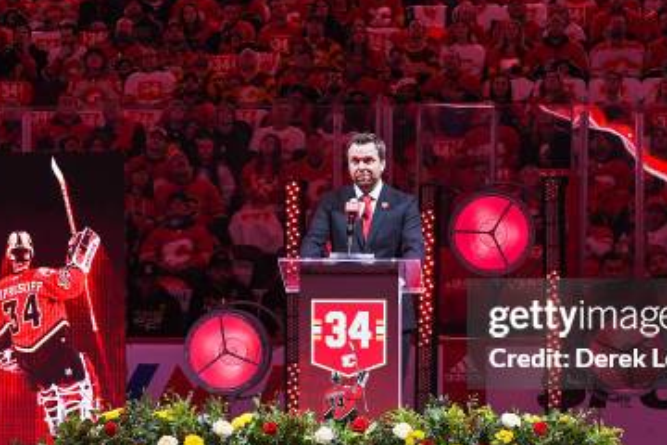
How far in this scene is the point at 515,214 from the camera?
11.6 meters

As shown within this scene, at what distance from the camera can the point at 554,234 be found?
11.6m

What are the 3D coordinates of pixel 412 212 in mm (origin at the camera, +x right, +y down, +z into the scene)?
(359, -46, 9300)

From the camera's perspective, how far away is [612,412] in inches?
475

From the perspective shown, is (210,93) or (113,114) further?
(210,93)

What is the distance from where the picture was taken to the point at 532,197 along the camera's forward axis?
11725 mm

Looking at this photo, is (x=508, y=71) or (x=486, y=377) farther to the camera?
(x=508, y=71)

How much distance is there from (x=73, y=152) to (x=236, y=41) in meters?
4.89

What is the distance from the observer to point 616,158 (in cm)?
1183

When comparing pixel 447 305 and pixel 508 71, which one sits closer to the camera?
pixel 447 305

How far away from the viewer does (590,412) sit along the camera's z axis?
1152 centimetres

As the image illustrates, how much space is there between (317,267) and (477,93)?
609 cm

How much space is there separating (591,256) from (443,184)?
37.5 inches

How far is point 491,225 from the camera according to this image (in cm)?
1167

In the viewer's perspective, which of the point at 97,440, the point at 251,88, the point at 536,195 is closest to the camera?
the point at 97,440

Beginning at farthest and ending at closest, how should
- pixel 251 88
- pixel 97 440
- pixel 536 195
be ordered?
pixel 251 88 → pixel 536 195 → pixel 97 440

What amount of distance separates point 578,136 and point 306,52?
159 inches

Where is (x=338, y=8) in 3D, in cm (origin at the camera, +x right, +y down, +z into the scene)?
(4, -178, 1700)

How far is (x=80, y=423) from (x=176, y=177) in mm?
4535

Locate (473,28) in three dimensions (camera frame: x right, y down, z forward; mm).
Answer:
(1105, -1529, 16099)

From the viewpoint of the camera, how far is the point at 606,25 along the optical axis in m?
15.9

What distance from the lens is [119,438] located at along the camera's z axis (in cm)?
768

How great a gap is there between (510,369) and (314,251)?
3074 millimetres
